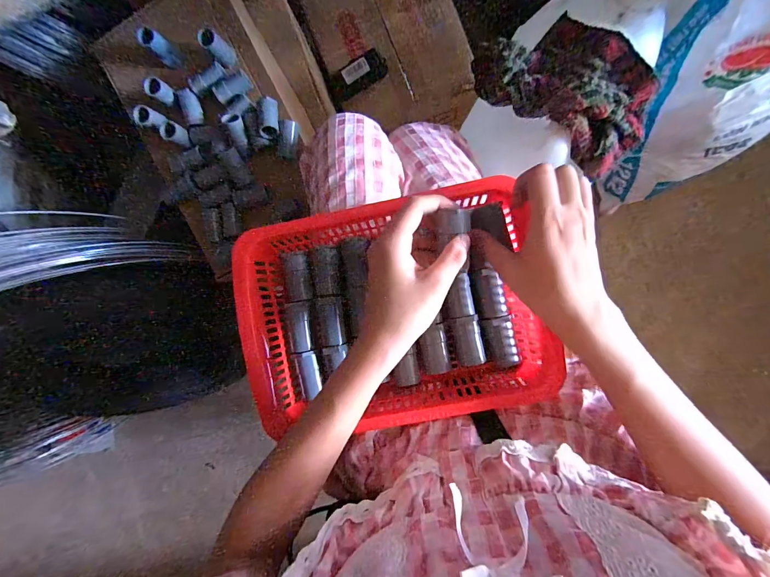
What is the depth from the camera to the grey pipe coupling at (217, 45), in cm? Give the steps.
Edge pixels: (199, 30), (236, 66)
Physical size parallel to the image plane ≈ 7.3 cm
Size in the image = sqrt((236 - 199)^2 + (66 - 30)^2) = 52 px
Focal length ≈ 340 px
Depth = focal length * physical size / size in the image = 340 * 7.3 / 52 = 47.7 cm
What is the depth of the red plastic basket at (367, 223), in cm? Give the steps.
Edge pixels: (254, 405), (558, 339)
Physical size parallel to the image plane ≈ 29.9 cm
Size in the image = sqrt((558 - 254)^2 + (405 - 339)^2) = 311 px
Depth = focal length * physical size / size in the image = 340 * 29.9 / 311 = 32.7 cm
